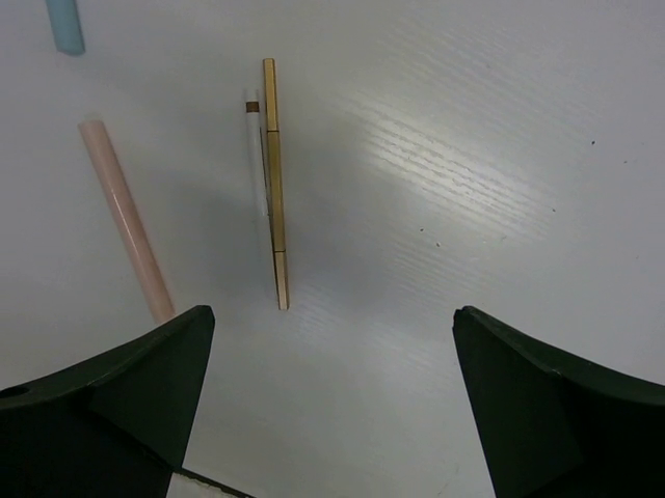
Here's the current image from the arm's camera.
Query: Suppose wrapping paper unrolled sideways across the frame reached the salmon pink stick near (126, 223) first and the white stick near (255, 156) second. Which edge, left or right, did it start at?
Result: left
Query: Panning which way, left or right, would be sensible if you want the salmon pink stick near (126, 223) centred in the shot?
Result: left
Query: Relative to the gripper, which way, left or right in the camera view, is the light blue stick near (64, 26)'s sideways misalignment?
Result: left
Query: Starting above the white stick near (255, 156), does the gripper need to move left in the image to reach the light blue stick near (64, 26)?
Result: yes
